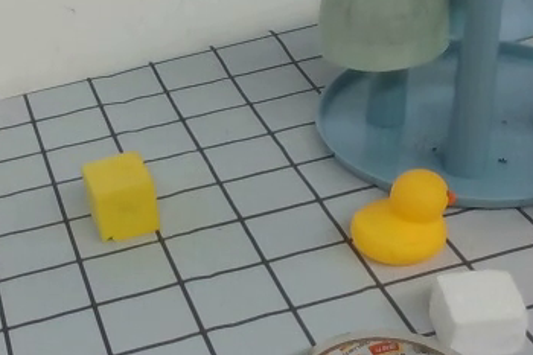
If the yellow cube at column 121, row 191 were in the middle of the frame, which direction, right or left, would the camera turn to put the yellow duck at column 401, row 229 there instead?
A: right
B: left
A
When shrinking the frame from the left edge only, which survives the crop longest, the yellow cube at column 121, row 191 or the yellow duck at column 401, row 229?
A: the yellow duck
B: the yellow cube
A
